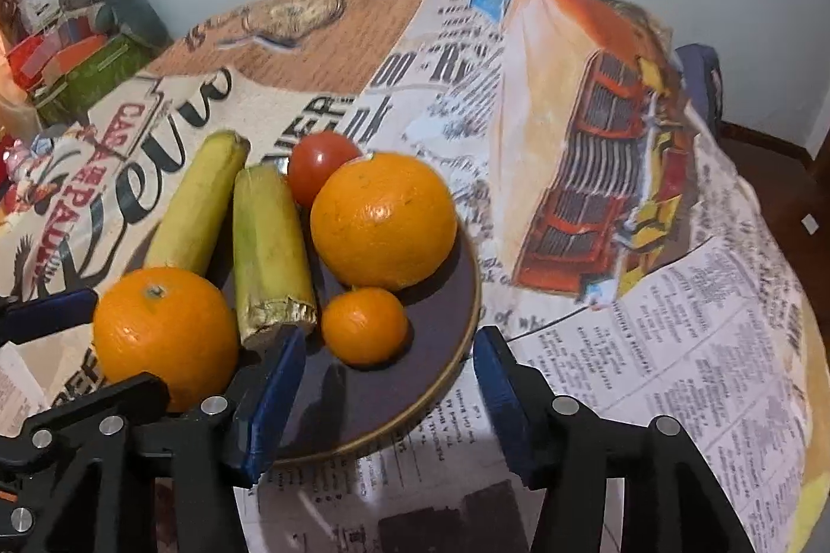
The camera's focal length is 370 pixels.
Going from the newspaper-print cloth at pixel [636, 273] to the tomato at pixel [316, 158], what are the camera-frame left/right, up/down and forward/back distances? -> 165 mm to the left, 61 mm up, 34 mm forward.
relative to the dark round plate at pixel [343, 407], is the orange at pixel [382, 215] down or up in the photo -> Up.
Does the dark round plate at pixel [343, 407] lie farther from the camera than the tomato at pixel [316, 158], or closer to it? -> Closer.
